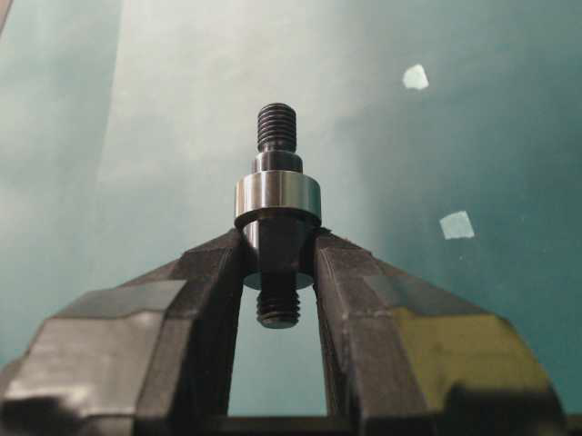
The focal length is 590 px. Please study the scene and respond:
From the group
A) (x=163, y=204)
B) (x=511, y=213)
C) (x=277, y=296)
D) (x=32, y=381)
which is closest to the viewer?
(x=32, y=381)

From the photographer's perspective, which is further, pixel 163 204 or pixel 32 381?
pixel 163 204

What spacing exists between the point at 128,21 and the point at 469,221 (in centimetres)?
23.9

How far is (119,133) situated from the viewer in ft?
1.010

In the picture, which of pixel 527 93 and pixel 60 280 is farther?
pixel 60 280

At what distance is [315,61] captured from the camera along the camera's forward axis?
0.267 metres

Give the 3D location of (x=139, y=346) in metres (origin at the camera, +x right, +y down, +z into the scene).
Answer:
(-0.019, 0.016, 0.076)

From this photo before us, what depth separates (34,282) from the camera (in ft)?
0.980

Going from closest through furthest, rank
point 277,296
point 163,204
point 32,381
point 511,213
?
point 32,381, point 277,296, point 511,213, point 163,204

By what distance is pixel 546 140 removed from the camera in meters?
0.206

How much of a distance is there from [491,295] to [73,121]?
0.847ft

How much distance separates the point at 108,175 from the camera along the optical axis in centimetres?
29.9

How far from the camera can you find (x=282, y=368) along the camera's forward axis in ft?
0.705

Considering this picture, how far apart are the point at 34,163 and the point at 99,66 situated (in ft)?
0.227

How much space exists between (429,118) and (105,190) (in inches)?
6.38

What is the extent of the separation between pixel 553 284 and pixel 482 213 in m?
0.033

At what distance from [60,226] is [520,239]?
0.227 meters

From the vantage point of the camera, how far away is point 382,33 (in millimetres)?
261

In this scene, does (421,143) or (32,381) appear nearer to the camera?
(32,381)

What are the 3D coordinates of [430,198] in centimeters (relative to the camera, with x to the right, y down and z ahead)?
(5.2, -1.0, 21.5)

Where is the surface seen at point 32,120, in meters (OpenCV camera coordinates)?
(-0.156, -0.065, 0.361)

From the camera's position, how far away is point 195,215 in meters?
0.259

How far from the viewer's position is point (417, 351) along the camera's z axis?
0.251ft
